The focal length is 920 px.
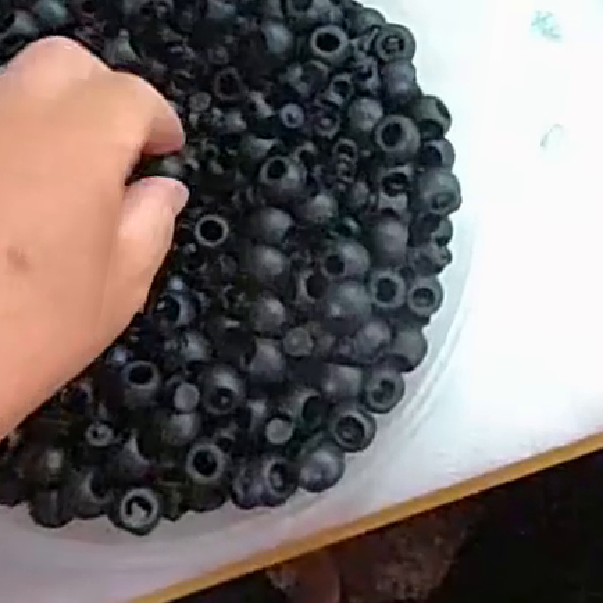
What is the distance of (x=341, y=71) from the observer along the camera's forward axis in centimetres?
30.8

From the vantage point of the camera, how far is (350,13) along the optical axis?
0.325m

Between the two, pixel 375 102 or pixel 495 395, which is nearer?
pixel 375 102

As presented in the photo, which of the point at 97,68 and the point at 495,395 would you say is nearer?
the point at 97,68

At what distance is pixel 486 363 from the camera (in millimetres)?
341

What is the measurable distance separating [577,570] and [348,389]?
0.718 ft

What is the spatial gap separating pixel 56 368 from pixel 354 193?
11.8cm

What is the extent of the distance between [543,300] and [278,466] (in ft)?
0.384

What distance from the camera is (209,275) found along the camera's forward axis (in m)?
0.310

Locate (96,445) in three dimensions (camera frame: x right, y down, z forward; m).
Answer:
(-0.063, 0.043, 0.299)

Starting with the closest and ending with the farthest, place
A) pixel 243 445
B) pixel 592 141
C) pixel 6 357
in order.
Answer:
pixel 6 357 < pixel 243 445 < pixel 592 141

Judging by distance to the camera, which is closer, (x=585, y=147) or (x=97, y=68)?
(x=97, y=68)

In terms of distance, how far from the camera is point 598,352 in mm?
334

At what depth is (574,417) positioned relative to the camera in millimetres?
335

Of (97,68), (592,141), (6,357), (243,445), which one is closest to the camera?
(6,357)

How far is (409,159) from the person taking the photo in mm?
302

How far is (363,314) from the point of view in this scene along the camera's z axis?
0.292m

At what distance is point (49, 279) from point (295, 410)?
9.9cm

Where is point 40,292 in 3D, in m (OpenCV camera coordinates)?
(-0.063, -0.003, 0.232)

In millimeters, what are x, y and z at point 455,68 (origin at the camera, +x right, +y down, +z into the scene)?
(58, -88, 337)

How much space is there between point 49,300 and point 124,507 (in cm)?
9.0

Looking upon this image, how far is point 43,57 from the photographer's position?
0.252 meters

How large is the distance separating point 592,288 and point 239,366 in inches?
5.27
